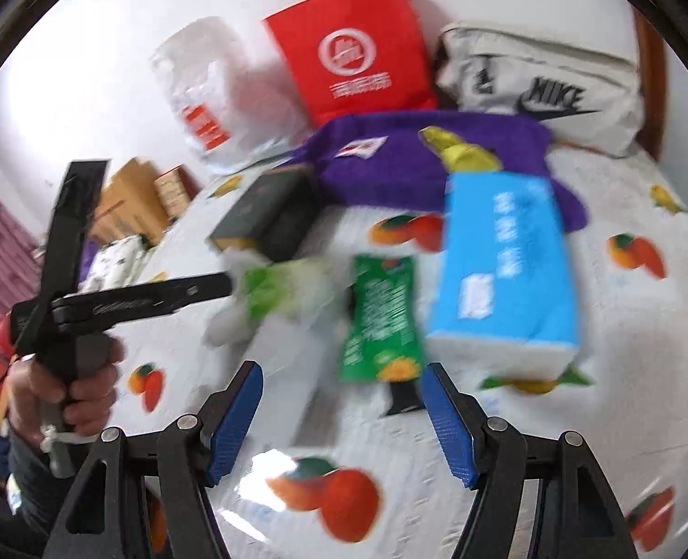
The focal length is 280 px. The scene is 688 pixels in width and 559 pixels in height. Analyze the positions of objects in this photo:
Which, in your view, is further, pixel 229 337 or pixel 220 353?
pixel 220 353

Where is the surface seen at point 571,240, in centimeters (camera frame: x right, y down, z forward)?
(21.3, -3.9, 20.1)

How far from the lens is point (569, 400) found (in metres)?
0.130

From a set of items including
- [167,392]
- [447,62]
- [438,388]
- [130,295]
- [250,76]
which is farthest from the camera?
[250,76]

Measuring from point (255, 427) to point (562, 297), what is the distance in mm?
229

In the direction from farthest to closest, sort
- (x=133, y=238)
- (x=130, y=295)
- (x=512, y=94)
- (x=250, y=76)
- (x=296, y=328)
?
(x=133, y=238) → (x=250, y=76) → (x=512, y=94) → (x=296, y=328) → (x=130, y=295)

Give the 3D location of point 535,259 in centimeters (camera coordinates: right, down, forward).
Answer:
(11.4, -1.3, 14.2)

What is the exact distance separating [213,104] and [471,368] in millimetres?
519

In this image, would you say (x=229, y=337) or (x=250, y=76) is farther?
(x=250, y=76)

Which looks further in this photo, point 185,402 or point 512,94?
point 512,94

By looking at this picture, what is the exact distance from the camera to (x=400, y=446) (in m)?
0.155

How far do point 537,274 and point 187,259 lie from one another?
434 mm

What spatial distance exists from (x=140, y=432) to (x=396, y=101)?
585mm

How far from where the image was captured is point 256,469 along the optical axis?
0.169m

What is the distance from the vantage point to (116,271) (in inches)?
37.63

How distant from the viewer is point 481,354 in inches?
5.60

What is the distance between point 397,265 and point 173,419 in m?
0.263

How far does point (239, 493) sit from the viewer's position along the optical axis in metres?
0.158

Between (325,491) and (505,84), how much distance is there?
19.62 inches

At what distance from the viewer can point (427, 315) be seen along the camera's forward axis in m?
0.210

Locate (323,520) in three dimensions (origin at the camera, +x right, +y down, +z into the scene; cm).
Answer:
(-1.3, 15.6, 13.5)

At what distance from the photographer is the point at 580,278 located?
178 mm

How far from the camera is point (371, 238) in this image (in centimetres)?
28.4
